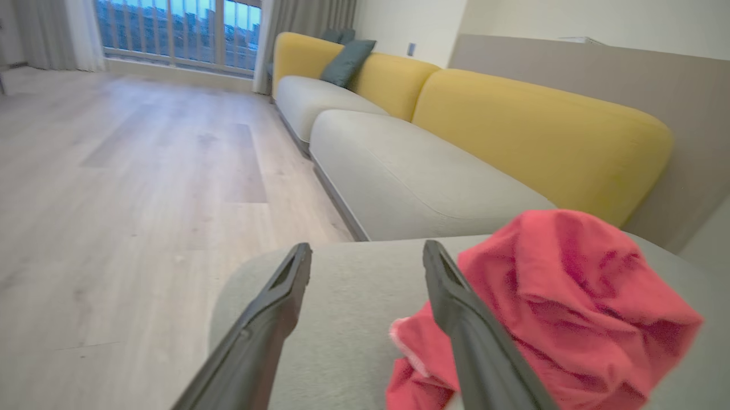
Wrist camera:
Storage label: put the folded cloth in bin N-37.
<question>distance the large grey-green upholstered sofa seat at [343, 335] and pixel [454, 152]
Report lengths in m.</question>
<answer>1.02</answer>
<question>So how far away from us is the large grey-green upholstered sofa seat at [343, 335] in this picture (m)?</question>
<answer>0.29</answer>
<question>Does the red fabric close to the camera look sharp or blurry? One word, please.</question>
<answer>Blurry</answer>
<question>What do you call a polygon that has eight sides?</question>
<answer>An octagon</answer>
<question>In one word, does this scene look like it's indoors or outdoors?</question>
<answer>Indoors</answer>
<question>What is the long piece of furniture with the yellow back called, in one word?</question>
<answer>Sofa</answer>
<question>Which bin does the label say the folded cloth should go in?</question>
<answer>The folded cloth should go in bin N-37.</answer>
